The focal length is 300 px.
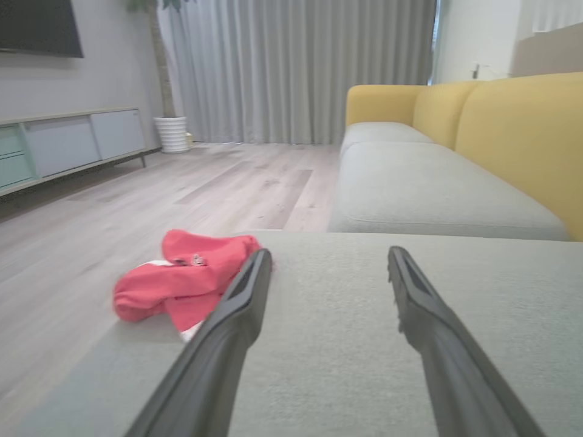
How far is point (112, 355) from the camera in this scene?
0.316 metres

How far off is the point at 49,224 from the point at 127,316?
5.562ft

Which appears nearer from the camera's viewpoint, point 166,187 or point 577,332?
point 577,332

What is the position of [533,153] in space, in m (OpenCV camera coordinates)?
(0.744, -0.205, 0.827)

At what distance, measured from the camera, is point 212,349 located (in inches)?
2.64

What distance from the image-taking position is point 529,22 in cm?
141.6

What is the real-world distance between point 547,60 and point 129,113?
280.4 centimetres

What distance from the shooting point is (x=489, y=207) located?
663 millimetres

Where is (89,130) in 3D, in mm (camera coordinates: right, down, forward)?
(-1391, -607, 2216)

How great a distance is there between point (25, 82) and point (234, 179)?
4.844 ft

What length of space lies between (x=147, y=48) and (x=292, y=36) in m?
1.540

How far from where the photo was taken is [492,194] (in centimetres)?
72.7

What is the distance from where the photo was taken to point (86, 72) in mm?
2571

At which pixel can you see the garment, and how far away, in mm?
[182,278], 325 mm

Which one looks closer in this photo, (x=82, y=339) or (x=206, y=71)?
(x=82, y=339)

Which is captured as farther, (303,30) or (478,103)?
(303,30)

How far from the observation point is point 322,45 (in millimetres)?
3455

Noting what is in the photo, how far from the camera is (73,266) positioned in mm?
1255
